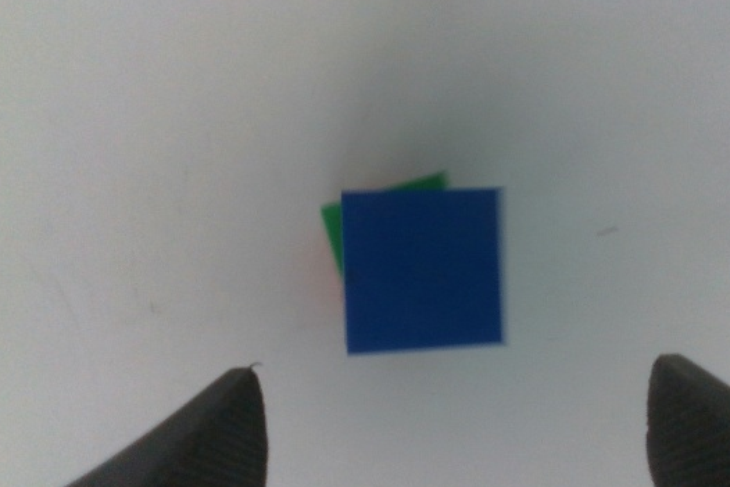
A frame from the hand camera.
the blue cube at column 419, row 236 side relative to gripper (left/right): left
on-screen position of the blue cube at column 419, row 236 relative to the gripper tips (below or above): above
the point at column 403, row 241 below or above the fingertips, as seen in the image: above
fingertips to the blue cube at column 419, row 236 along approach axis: 4.0 inches
